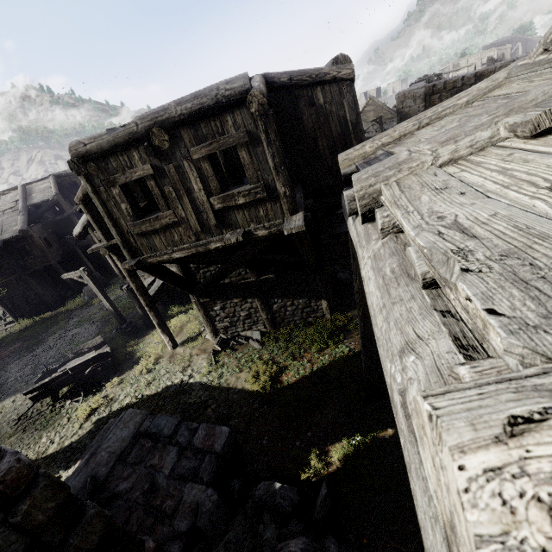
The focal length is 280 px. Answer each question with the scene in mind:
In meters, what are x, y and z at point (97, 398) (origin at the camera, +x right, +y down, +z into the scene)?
(-7.07, 4.85, 10.90)

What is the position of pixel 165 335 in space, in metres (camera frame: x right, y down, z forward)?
(-4.88, 2.64, 12.16)

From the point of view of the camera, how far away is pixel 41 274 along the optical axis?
957 inches

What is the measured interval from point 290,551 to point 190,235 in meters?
6.56

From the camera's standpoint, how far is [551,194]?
1.18 meters

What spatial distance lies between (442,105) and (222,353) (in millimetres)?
10188

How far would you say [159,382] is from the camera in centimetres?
1075

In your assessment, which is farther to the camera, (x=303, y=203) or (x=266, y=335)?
(x=266, y=335)

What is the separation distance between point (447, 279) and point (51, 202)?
99.0ft

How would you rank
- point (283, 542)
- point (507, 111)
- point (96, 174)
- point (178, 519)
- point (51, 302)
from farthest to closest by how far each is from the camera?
1. point (51, 302)
2. point (96, 174)
3. point (178, 519)
4. point (283, 542)
5. point (507, 111)

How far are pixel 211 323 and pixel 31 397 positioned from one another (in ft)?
24.7

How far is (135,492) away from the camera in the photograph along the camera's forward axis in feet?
19.4

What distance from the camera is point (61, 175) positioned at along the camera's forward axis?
2461 centimetres

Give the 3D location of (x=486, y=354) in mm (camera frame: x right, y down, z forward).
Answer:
(740, 274, 969)

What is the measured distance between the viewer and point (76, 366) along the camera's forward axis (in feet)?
38.0

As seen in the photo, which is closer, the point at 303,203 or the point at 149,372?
the point at 303,203

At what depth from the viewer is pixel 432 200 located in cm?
161

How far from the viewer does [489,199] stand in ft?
4.38

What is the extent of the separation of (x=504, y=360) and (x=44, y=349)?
2305 cm

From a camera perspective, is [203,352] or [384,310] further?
[203,352]

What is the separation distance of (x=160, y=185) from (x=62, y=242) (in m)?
25.3

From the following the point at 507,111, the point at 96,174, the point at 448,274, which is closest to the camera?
the point at 448,274

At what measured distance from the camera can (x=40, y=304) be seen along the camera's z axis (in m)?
23.5
